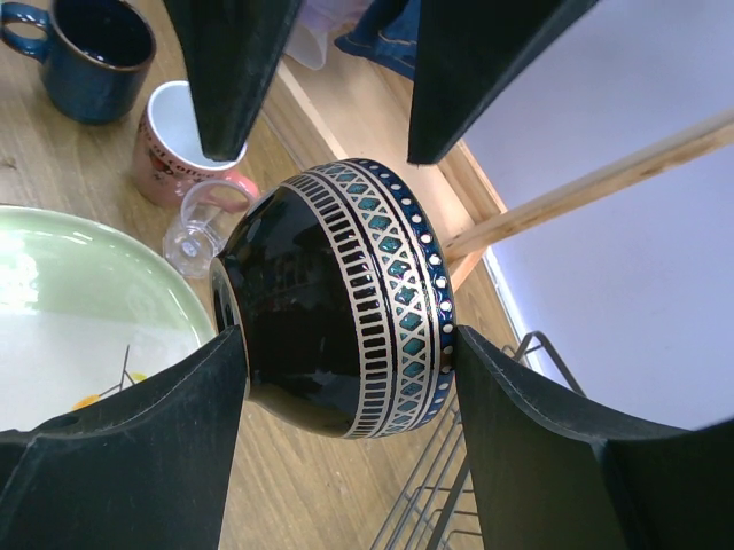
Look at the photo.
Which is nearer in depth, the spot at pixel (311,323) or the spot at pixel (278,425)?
The spot at pixel (311,323).
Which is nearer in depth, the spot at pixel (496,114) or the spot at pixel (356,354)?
The spot at pixel (356,354).
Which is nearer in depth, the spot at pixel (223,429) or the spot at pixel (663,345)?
The spot at pixel (223,429).
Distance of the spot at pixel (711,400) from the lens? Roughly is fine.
About 536 mm.
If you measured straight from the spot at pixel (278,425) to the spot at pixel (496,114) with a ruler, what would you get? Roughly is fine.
About 501 mm.
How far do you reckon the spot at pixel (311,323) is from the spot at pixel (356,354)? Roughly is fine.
About 16 mm.
